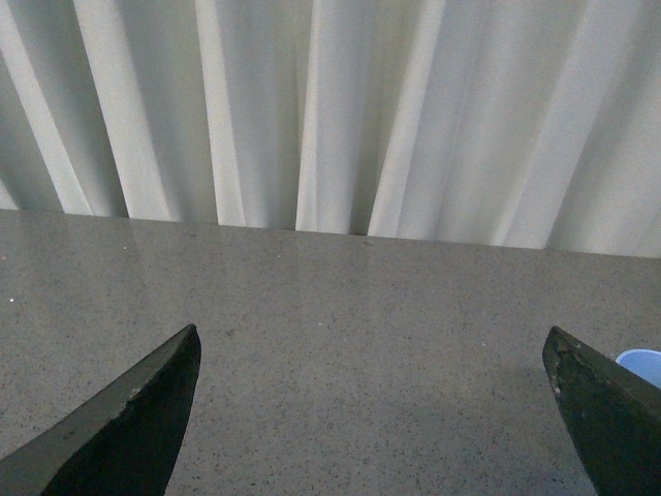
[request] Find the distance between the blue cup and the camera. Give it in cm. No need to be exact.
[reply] Looks like 32 cm.
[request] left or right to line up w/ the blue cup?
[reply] Right.
